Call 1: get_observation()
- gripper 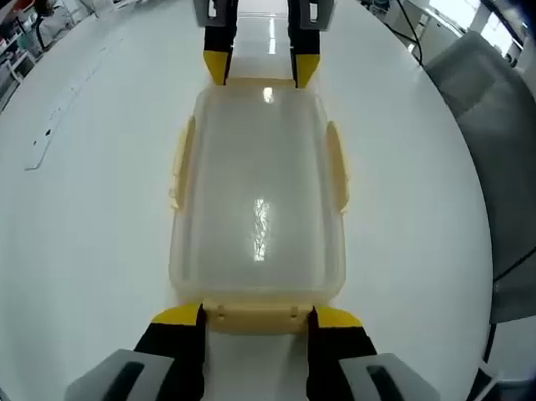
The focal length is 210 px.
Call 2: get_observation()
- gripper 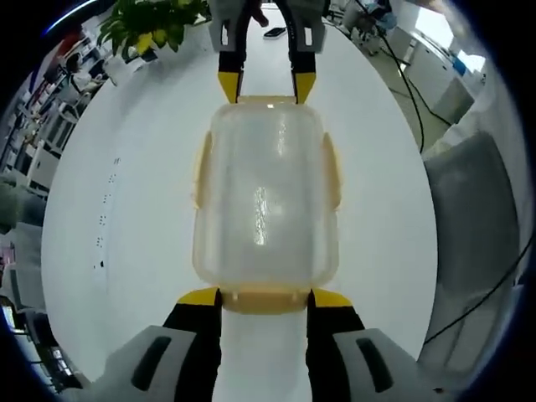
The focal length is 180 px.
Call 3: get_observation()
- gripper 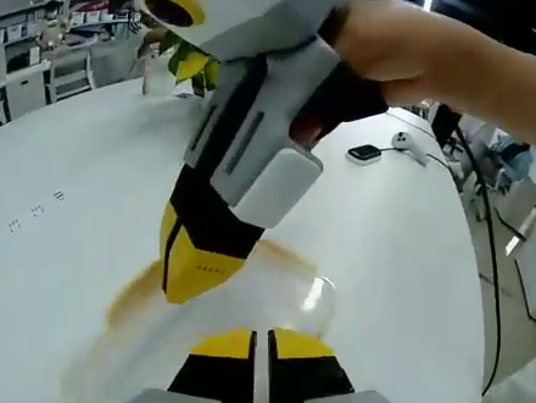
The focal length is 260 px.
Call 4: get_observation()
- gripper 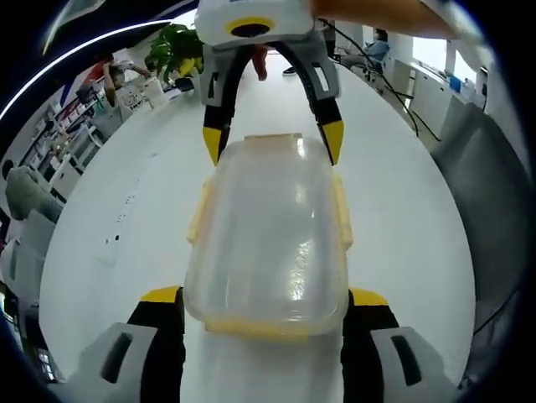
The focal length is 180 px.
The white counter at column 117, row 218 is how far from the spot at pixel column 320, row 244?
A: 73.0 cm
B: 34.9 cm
B
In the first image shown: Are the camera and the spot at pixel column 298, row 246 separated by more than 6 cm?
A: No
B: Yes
B
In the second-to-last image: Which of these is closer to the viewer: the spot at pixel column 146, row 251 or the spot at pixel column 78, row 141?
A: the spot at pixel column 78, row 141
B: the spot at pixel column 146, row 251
B
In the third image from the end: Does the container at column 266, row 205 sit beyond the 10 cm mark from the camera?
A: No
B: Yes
B
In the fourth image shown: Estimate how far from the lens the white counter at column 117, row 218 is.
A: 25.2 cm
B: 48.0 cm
A
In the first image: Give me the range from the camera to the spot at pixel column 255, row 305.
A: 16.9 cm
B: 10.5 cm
B
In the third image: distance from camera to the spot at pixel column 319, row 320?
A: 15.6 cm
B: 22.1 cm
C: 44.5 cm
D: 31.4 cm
B
